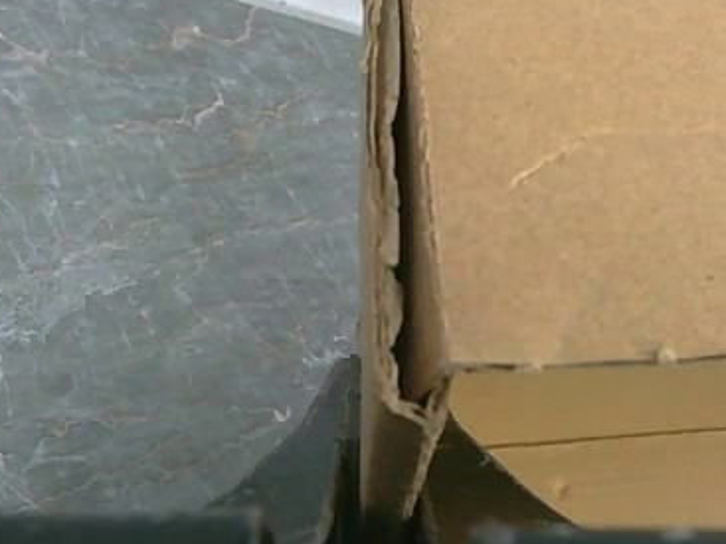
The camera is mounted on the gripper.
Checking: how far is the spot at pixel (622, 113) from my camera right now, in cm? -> 7.5
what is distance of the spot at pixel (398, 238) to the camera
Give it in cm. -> 7.3
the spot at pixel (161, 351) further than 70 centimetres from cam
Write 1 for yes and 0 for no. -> 0
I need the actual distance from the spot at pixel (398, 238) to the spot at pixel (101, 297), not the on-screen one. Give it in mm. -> 349
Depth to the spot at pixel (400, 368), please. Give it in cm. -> 7.0
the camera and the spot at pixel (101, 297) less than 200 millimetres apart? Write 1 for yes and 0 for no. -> 0
